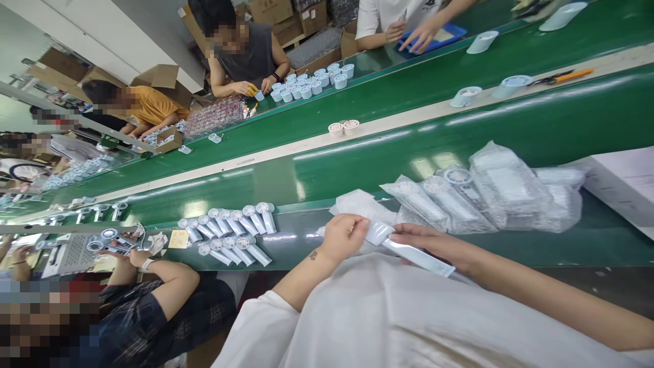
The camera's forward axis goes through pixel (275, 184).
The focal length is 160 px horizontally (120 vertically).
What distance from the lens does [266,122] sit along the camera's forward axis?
89.2 centimetres

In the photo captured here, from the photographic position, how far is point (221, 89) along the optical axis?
1029 mm

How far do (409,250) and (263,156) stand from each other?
2.255 feet

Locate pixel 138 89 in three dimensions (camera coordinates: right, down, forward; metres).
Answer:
(-0.946, -0.876, 1.114)

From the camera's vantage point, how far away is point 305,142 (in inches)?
28.63

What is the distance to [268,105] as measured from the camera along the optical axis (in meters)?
1.011

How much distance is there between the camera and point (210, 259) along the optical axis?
27.31 inches

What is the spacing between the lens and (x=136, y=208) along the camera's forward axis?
3.515 ft

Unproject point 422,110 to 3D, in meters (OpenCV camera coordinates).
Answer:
(0.539, -0.357, 0.583)

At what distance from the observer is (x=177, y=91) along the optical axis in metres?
1.980

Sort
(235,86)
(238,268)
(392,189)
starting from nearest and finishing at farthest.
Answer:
1. (392,189)
2. (238,268)
3. (235,86)

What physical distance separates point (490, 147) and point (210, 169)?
1.027 metres

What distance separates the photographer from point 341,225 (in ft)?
1.015

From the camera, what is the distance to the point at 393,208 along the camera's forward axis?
1.660 ft

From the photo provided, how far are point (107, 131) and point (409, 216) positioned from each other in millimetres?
1588

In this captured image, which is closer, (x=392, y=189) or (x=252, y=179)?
(x=392, y=189)

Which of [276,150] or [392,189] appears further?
[276,150]

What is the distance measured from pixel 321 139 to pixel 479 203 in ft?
1.793

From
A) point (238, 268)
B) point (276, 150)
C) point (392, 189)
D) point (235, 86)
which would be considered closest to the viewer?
point (392, 189)

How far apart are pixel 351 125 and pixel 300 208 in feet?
1.564

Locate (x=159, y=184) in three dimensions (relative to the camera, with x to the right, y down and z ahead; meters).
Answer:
(-0.766, -0.009, 1.069)

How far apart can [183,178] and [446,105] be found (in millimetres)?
1284
